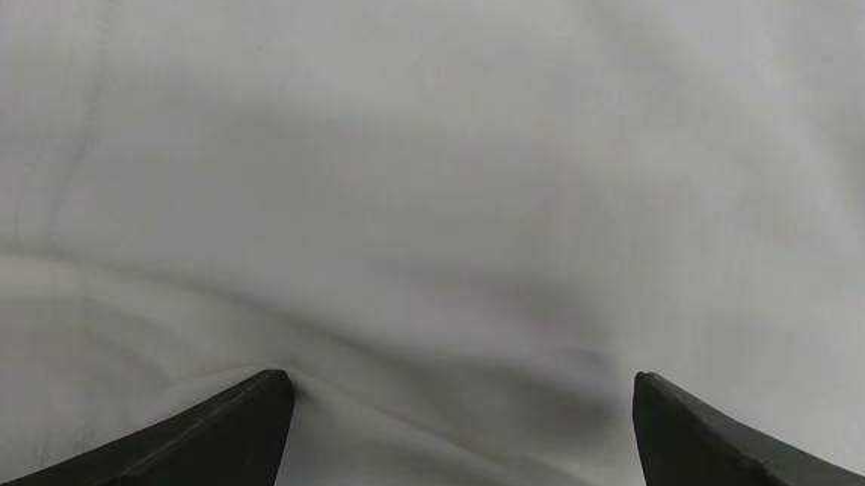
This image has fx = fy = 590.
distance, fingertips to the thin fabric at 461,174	5.3 centimeters.
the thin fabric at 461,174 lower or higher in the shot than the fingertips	Higher.
